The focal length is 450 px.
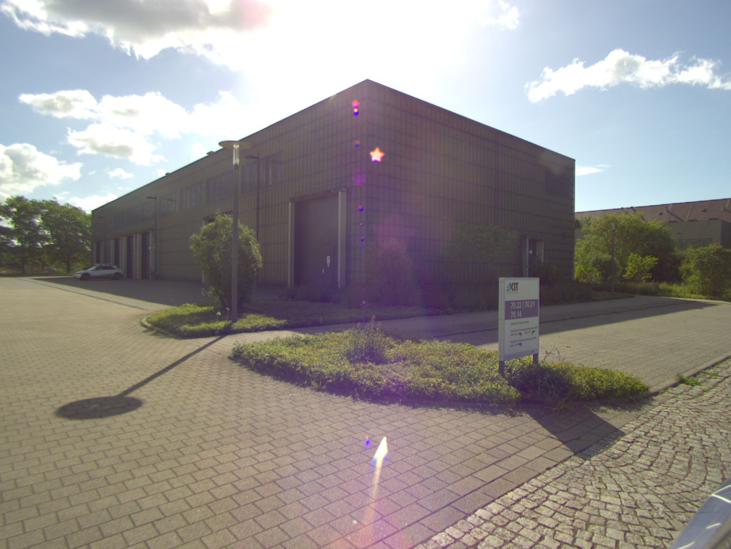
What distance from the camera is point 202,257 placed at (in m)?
13.3

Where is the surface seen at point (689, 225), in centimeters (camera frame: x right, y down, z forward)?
(5408, -783, 7641)

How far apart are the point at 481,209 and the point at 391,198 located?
792cm

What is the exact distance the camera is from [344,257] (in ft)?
75.9

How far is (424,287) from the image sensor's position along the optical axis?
19.3 metres

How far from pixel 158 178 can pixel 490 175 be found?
3387cm

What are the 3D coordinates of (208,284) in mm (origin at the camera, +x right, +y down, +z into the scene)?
(-4697, 281, 13485)

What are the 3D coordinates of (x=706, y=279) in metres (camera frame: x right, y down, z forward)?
(19.89, 0.28, 26.73)

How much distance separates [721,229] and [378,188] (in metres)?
75.8

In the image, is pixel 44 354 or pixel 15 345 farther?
pixel 15 345

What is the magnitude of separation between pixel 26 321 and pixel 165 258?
35.3m

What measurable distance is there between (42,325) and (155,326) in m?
2.66

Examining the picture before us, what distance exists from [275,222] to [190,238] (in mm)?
15487

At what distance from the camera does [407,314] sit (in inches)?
534

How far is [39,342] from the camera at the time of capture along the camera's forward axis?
8236 millimetres

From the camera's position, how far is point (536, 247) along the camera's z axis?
3330cm

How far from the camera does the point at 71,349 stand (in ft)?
24.9

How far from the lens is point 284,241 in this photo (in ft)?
91.2

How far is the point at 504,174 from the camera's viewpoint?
1188 inches

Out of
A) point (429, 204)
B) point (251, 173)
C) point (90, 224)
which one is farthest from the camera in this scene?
point (90, 224)

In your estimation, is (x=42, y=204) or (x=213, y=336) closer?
(x=213, y=336)

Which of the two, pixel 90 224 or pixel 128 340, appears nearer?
pixel 128 340

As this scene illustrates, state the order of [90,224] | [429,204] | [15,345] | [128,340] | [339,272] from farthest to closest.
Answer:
[90,224] > [429,204] > [339,272] > [128,340] > [15,345]
